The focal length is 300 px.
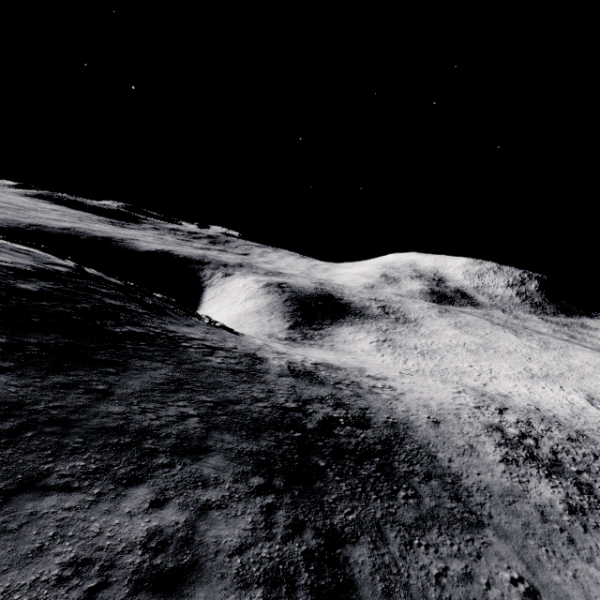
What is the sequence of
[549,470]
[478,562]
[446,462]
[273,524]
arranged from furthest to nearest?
[549,470] → [446,462] → [478,562] → [273,524]

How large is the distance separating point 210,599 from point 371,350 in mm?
58564

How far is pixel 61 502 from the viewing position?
701 centimetres

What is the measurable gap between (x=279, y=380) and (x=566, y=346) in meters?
88.2

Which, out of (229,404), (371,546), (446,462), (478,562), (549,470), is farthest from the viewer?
(549,470)

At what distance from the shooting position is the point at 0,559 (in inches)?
220

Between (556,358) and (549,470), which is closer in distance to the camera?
(549,470)

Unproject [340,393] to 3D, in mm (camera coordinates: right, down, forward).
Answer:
(2991, 6841, 22000)

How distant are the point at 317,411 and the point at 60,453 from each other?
12.4m

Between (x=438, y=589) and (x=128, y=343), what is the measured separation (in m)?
16.2

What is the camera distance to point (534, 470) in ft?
62.8

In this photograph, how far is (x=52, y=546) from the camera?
6121 mm

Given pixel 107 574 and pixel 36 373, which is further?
pixel 36 373

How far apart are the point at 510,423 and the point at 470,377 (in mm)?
23907

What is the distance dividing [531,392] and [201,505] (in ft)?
164

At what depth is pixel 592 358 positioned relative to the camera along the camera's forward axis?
65438mm

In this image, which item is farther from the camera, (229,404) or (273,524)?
(229,404)

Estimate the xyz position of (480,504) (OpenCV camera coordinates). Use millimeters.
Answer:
(8591, 9751, 14281)

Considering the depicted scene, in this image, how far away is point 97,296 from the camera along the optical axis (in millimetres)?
20281

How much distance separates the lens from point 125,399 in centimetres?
1151

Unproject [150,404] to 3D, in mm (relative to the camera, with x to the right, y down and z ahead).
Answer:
(-5927, 4143, 11891)

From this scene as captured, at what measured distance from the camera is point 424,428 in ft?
67.6

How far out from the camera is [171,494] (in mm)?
8461
